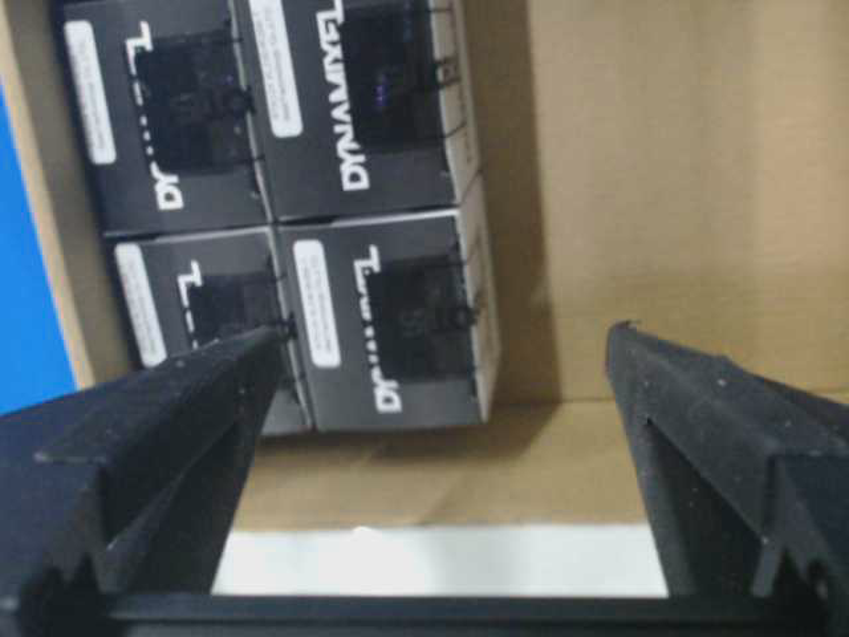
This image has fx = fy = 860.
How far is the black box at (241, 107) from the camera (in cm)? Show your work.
True span ≈ 10.5 cm
Opposite edges: (81, 120), (470, 90)
Span in pixels = √((470 - 81)² + (120 - 90)²) = 390 px
Distance from the camera = focal length · true span / span in pixels = 860 · 10.5 / 390 = 23.2 cm
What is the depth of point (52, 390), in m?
0.316
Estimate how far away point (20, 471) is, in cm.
8.7
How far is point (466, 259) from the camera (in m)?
0.223
